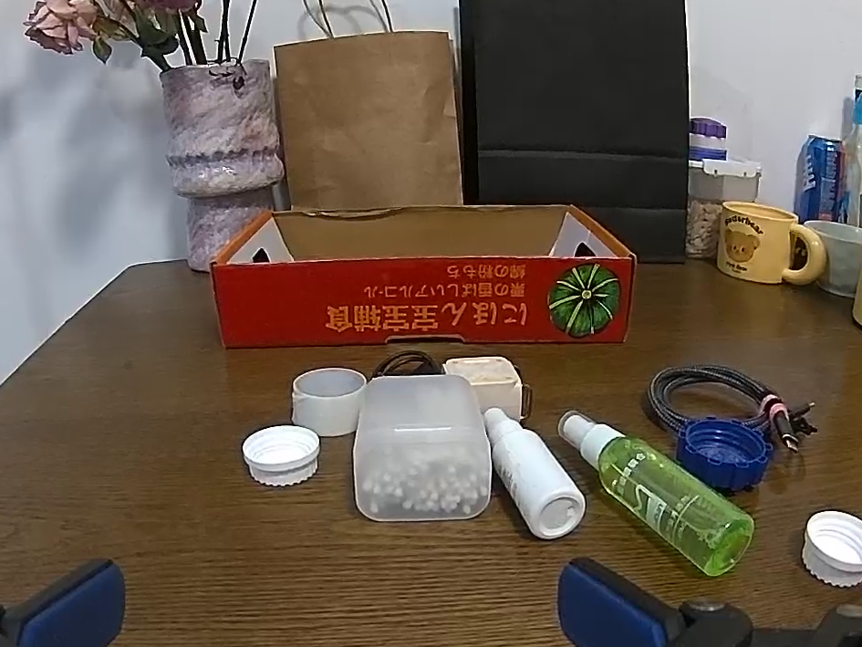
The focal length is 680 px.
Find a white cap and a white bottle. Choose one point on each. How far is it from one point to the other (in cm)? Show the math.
White cap: pixel (281, 454), depth ≈ 36.5 cm
White bottle: pixel (532, 473), depth ≈ 31.4 cm
Gap across the image ≈ 12.3 cm
Depth gap = 36.5 − 31.4 = 5.1 cm
Distance = √(gap across the image² + depth gap²) = √(12.3² + 5.1²) = 13.3 cm
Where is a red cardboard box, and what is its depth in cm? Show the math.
Position in the image: (422, 313)
Opposite edges: (211, 278), (635, 272)
Apparent span = √((635 − 211)² + (278 − 272)²) = 424 px
Actual span ≈ 33.4 cm
Distance = focal length × actual span ÷ apparent span = 680 × 33.4 ÷ 424 = 53.6 cm
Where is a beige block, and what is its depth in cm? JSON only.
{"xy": [484, 380], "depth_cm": 39.4}
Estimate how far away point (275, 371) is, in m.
0.508
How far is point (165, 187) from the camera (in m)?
0.851
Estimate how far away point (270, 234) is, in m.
0.700
